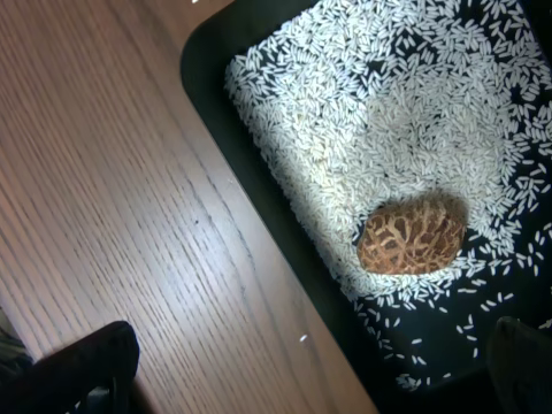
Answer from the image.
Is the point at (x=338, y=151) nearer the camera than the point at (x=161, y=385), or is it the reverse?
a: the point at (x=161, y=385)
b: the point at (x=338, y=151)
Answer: b
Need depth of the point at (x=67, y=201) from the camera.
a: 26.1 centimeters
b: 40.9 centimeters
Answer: a
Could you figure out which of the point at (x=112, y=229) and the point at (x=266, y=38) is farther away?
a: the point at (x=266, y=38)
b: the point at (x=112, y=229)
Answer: b
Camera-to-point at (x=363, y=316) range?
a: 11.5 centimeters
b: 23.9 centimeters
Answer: b
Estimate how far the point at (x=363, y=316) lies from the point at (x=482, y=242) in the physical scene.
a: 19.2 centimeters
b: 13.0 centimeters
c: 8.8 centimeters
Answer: c
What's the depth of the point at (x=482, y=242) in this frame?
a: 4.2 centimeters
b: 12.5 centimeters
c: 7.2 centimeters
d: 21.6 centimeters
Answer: d
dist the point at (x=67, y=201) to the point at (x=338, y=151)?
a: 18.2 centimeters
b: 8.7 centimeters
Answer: a
